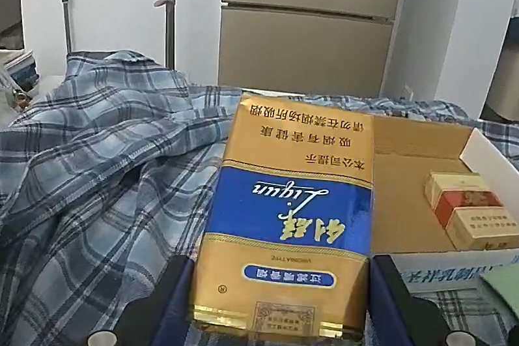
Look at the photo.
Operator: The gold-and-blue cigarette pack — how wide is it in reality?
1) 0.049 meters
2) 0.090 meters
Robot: 1
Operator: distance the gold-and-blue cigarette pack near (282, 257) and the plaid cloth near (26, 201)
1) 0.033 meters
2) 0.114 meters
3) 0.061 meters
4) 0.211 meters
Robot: 4
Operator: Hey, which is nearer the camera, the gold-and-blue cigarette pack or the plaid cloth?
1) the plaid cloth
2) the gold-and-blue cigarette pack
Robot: 2
